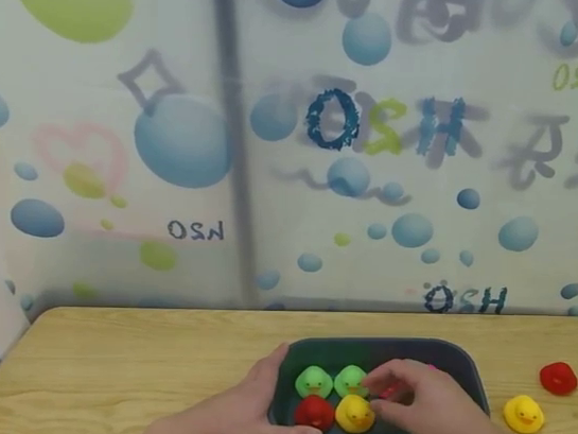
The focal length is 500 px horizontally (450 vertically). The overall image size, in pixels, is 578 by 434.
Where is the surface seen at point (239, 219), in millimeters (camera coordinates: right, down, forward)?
(-66, 4, 709)

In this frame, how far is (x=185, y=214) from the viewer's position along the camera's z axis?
709mm

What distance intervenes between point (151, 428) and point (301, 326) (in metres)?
0.321

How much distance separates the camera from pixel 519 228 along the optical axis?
67.8 centimetres

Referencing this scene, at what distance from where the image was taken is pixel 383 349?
0.638m

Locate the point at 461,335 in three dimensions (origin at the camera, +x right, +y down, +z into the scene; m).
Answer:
(0.256, 0.197, 0.716)

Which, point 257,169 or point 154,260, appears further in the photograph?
point 154,260

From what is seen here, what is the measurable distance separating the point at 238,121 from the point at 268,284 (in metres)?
0.281

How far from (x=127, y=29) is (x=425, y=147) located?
37.4 cm

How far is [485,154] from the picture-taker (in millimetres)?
637

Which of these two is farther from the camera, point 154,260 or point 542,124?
point 154,260

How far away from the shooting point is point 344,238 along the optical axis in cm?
73.0

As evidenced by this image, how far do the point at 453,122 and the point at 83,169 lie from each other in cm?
47.8

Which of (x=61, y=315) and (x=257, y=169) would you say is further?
(x=61, y=315)

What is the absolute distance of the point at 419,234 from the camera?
71.4 cm

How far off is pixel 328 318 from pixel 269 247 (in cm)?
15.6

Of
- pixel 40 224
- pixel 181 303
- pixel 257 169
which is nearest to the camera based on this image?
pixel 257 169

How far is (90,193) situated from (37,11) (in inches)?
9.42

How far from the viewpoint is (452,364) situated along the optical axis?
57.8 centimetres

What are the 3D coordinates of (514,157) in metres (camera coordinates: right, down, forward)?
(0.294, -0.087, 0.635)

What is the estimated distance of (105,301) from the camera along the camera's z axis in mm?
833

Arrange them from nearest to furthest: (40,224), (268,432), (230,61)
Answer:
(268,432) < (230,61) < (40,224)

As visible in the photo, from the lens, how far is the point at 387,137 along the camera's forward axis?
25.42 inches
